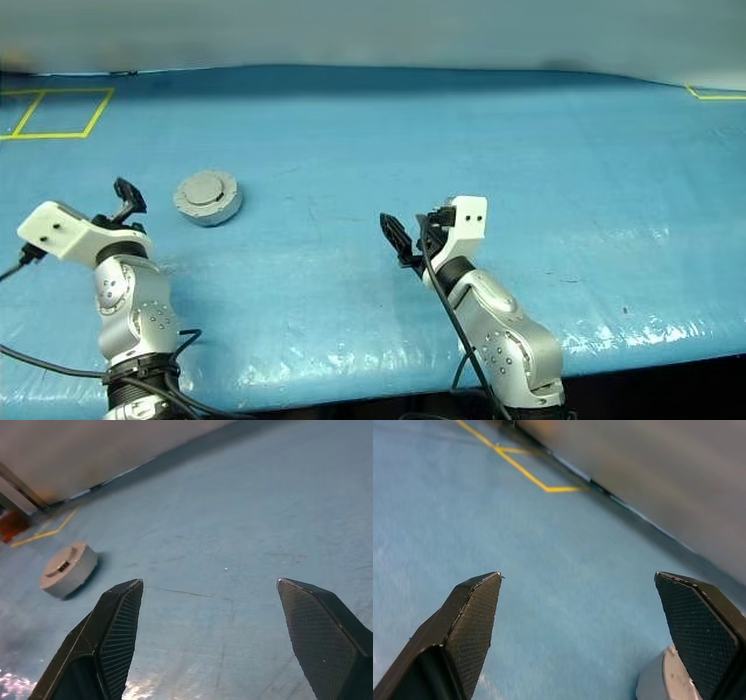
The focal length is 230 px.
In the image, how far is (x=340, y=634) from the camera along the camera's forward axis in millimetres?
63

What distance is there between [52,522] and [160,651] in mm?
732

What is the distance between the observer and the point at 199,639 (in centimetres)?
18.6

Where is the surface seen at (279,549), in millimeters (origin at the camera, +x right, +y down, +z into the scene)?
(84, -10, 202)

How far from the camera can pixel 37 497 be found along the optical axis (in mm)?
896

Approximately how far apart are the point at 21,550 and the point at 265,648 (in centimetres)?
82.4

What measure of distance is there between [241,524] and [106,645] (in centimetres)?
21.2

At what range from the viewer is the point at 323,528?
0.635 ft

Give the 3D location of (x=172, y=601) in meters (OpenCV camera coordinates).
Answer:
(-0.011, 0.040, 0.227)

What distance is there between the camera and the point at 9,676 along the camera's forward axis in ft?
0.964

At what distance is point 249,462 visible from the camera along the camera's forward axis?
32.9 cm

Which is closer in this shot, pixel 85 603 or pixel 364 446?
pixel 364 446

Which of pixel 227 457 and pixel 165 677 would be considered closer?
pixel 165 677

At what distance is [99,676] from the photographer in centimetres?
6.3

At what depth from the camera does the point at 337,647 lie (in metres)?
0.065

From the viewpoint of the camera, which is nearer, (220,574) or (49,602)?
(220,574)

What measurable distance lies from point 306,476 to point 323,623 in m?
0.225

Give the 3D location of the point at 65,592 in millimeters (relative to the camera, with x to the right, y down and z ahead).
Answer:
(-171, 45, 329)

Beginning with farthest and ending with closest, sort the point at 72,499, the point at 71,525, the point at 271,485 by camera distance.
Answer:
1. the point at 72,499
2. the point at 71,525
3. the point at 271,485

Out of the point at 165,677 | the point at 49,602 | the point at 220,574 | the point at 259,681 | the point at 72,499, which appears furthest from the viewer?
the point at 72,499

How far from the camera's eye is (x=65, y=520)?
694mm

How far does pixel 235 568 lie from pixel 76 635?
16.8 cm
